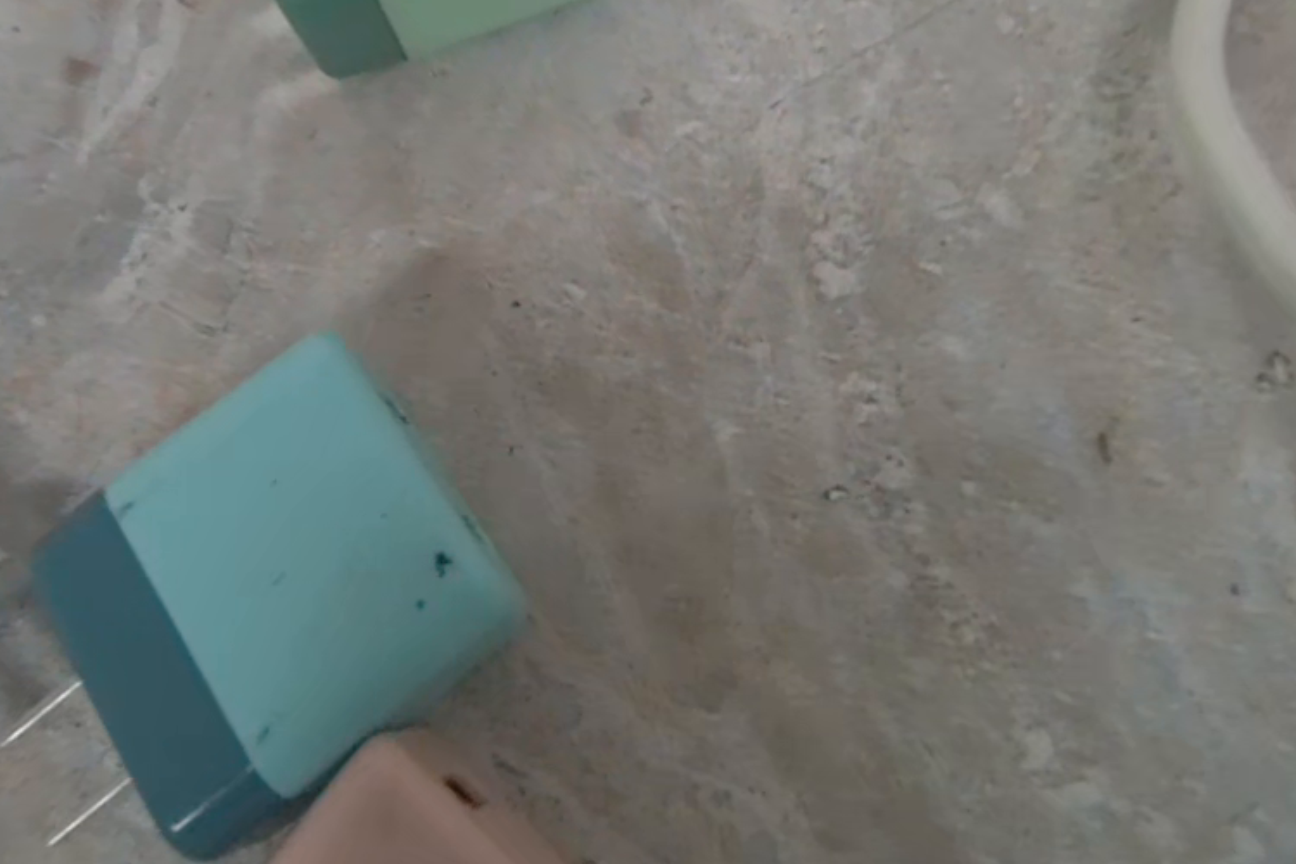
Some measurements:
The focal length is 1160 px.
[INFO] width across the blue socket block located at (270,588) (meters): 0.046
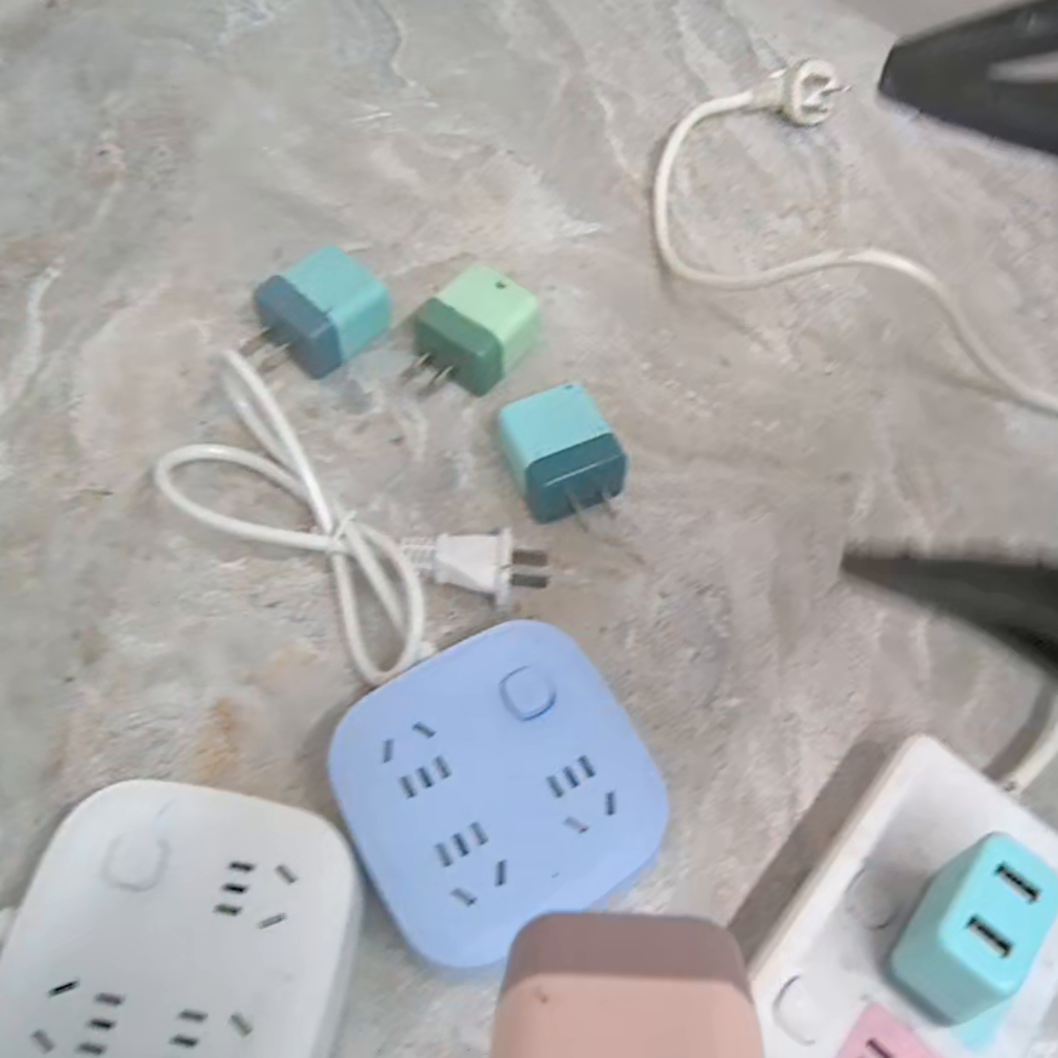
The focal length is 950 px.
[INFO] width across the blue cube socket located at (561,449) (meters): 0.044
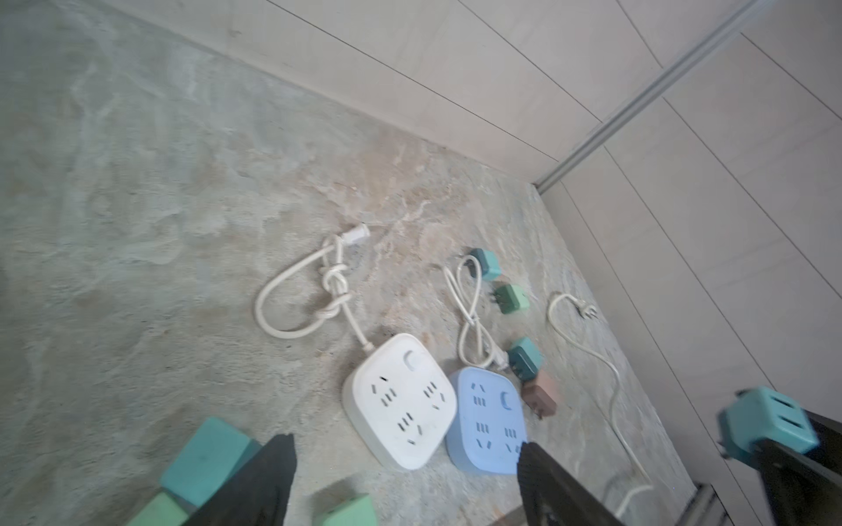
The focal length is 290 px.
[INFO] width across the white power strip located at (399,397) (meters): 0.099
